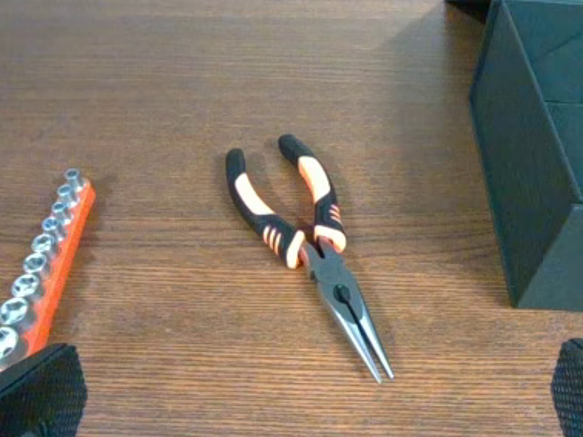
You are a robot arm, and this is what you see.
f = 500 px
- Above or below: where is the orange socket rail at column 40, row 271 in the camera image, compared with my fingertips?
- above
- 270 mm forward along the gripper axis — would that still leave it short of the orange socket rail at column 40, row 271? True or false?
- false
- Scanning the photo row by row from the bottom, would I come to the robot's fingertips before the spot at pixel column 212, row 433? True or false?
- false
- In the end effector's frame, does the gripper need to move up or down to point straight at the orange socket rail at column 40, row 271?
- down
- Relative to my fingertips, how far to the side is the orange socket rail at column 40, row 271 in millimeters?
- left by 140 mm
